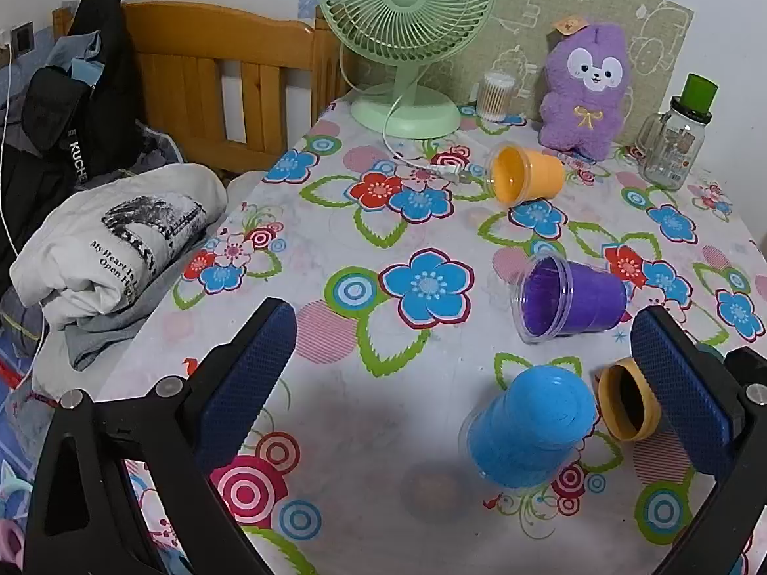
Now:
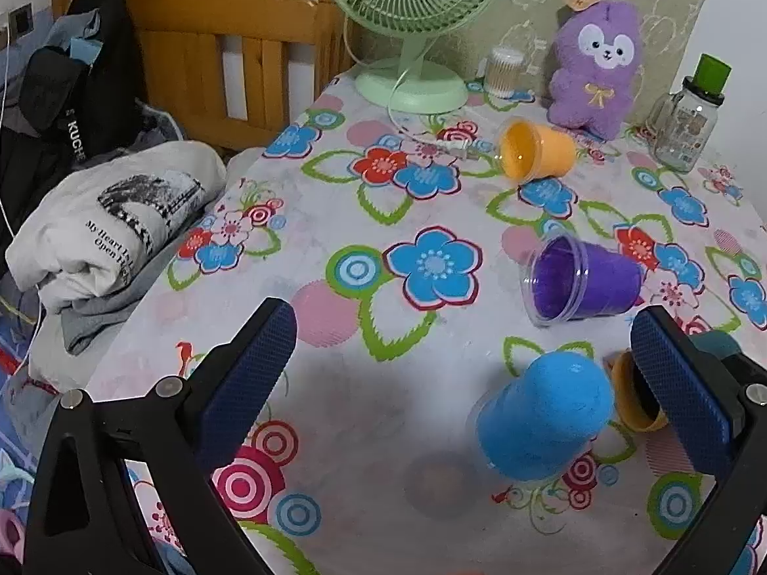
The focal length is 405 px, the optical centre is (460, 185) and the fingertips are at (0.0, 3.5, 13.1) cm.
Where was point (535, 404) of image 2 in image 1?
[521, 415]
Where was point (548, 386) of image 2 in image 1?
[532, 398]
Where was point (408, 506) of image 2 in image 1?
[404, 512]
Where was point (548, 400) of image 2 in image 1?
[533, 411]
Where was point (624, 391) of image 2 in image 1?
[611, 402]
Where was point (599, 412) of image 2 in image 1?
[580, 423]
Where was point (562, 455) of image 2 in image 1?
[550, 463]
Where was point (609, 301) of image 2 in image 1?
[595, 318]
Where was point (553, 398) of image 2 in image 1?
[537, 409]
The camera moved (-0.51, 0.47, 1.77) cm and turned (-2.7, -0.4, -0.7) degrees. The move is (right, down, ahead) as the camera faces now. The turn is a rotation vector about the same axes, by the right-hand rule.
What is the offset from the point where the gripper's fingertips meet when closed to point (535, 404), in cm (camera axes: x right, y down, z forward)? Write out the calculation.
Match in image 1: (521, 415)
Lens distortion: too large to triangulate
Depth ≈ 17.5 cm
Right of the camera ≈ 3.7 cm
Down from the camera ≈ 10.7 cm
From the fingertips = (right, down, depth) − fingertips = (3.7, 10.7, 17.5) − (0.0, 3.5, 13.1) = (3.7, 7.2, 4.4) cm
Would the fingertips close on that exact spot? no
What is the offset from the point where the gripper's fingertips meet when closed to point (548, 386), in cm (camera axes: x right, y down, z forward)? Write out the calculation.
Match in image 1: (532, 398)
Lens distortion: too large to triangulate
Depth ≈ 18.1 cm
Right of the camera ≈ 4.4 cm
Down from the camera ≈ 10.1 cm
From the fingertips = (right, down, depth) − fingertips = (4.4, 10.1, 18.1) − (0.0, 3.5, 13.1) = (4.4, 6.6, 5.0) cm
Would the fingertips close on that exact spot? no
